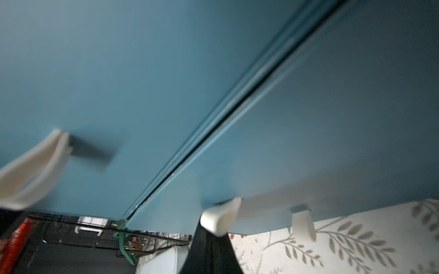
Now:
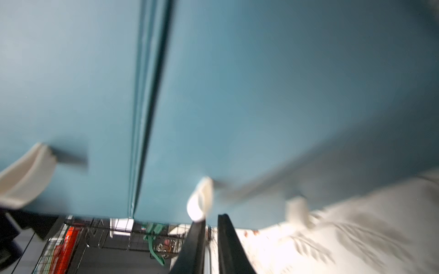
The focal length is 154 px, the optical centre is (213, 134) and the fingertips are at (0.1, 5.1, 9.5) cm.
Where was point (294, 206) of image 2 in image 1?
[298, 218]
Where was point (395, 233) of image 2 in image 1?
[383, 244]
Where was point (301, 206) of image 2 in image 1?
[307, 218]
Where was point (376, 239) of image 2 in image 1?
[364, 247]
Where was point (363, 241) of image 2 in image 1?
[353, 248]
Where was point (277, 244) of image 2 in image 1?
[266, 248]
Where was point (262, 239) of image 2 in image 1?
[250, 242]
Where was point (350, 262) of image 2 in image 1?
[338, 266]
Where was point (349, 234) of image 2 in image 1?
[339, 242]
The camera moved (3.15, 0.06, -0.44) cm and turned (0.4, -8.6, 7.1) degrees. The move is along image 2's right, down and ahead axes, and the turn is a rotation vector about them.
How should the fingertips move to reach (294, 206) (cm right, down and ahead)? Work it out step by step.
Match in image 1: (298, 218)
Lens distortion: small
Corrected for the turn = (298, 218) rotated by (-0.4, 8.6, -7.1) degrees = (343, 215)
Shift in x = 343 - 294 = 49 px
Pixels from centre = 343 - 213 = 130 px
Depth = (focal length · move right - pixels from centre · move ahead) / shift = (154 · 3.15 - 130 · (-0.44)) / 49 = (485.1 - (-57.2)) / 49 = 542.3 / 49 = 11.1 cm
Right of the camera ≈ 5.8 cm
Down from the camera ≈ 4.9 cm
Offset = (right, down, depth) - fingertips = (5.8, 4.9, 11.1) - (0.1, 5.1, 9.5) = (5.7, -0.2, 1.6) cm
Between the fingers? no
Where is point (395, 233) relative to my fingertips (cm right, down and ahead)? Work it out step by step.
Match in image 1: (383, 244)
Lens distortion: small
Corrected for the turn = (383, 244) rotated by (-0.4, 8.6, -7.1) degrees = (463, 242)
Shift in x = 463 - 395 = 68 px
Pixels from centre = 463 - 213 = 250 px
Depth = (focal length · move right - pixels from centre · move ahead) / shift = (154 · 3.15 - 250 · (-0.44)) / 68 = (485.1 - (-110)) / 68 = 595.1 / 68 = 8.8 cm
Right of the camera ≈ 10.5 cm
Down from the camera ≈ 5.3 cm
Offset = (right, down, depth) - fingertips = (10.5, 5.3, 8.8) - (0.1, 5.1, 9.5) = (10.4, 0.2, -0.7) cm
Between the fingers? no
